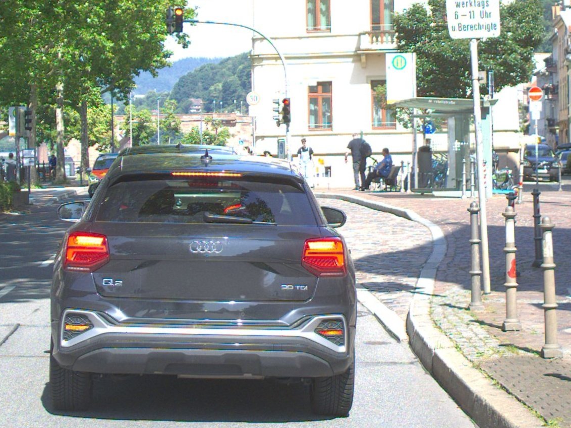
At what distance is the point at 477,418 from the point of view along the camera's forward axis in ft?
34.2

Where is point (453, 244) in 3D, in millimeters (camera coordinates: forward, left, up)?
(25240, -2437, -440)

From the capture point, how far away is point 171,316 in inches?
373

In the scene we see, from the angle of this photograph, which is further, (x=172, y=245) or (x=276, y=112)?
(x=276, y=112)

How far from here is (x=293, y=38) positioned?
73649mm

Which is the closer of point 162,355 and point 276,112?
point 162,355

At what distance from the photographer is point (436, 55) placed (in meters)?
48.5

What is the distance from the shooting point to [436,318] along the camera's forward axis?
46.6 ft

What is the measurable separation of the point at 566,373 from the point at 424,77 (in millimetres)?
36303

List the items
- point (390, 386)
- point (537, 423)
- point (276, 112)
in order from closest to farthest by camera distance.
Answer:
1. point (537, 423)
2. point (390, 386)
3. point (276, 112)

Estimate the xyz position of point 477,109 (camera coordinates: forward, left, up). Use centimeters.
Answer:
(4372, -483, 261)

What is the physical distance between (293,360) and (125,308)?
0.97 m

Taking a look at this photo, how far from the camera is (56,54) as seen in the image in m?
75.1

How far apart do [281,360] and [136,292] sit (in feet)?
2.90

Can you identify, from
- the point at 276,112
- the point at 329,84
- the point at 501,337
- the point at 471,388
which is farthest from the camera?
the point at 276,112

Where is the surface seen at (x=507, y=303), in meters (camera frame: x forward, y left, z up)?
(15.24, -1.95, -0.78)

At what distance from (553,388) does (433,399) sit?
1.15 meters

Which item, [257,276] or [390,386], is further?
[390,386]

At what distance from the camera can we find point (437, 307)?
15.1 meters

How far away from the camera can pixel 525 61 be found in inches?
1874

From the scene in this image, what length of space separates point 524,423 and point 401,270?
11.5 metres

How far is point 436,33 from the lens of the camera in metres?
48.3

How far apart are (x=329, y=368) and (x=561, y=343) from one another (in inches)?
116
